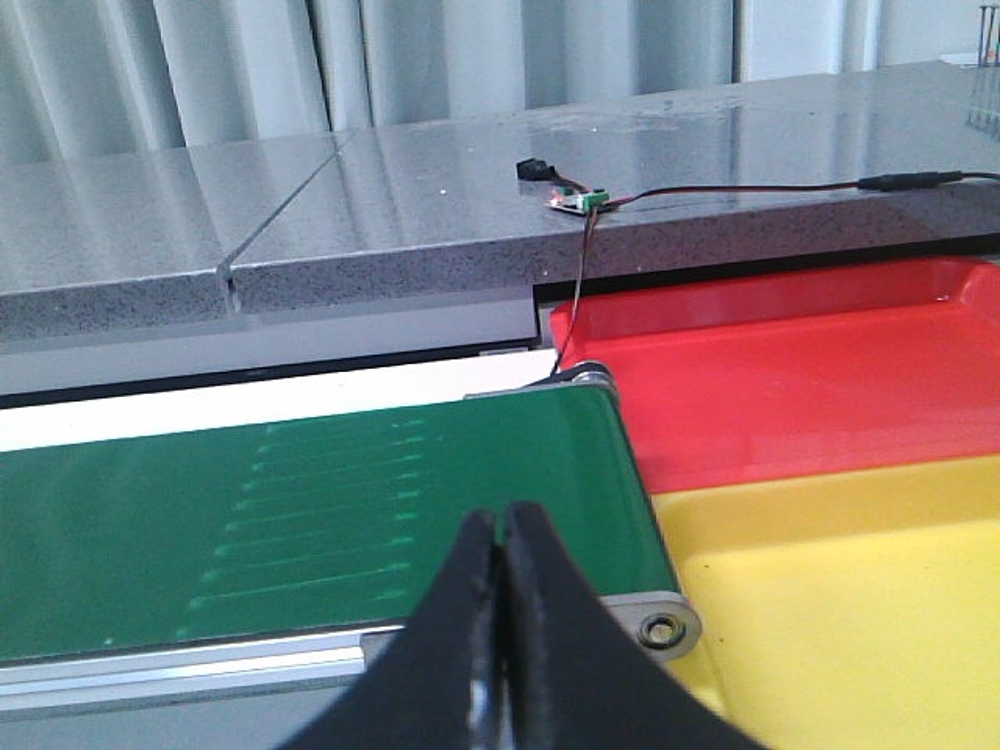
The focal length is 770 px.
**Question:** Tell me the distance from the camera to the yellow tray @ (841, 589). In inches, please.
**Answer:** 13.5 in

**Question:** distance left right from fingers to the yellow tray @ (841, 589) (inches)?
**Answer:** right 5.8 in

